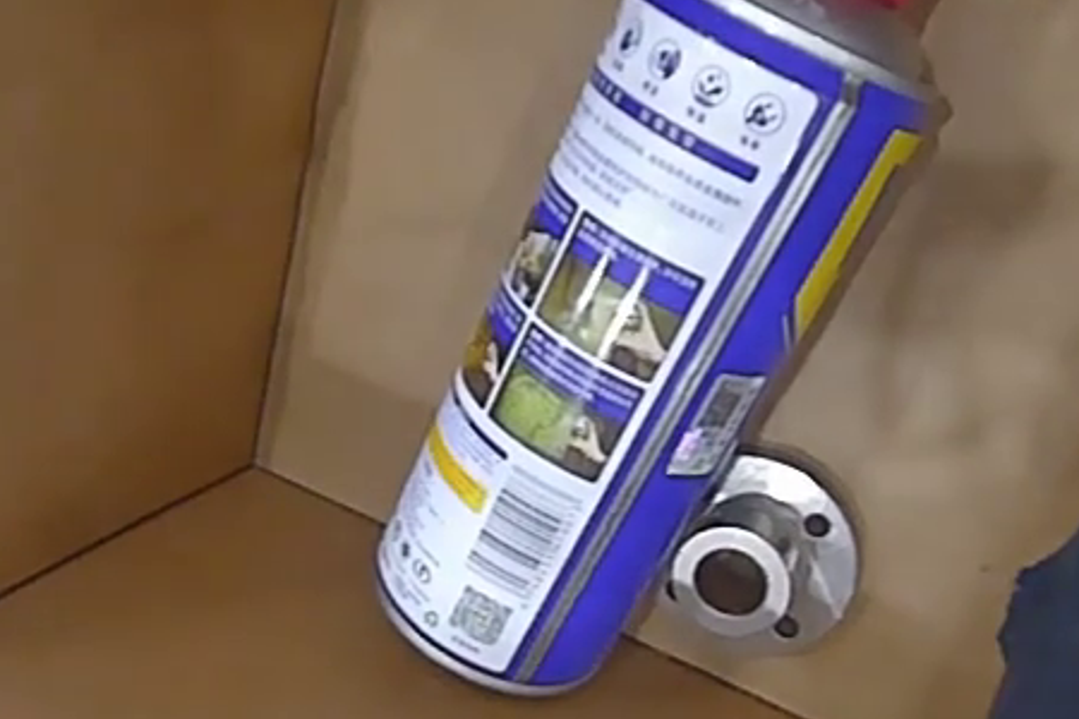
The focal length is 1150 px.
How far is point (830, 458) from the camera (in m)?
0.281
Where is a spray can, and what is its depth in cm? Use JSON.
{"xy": [751, 116], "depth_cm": 20.1}
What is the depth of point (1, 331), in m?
0.238
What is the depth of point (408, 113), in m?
0.297
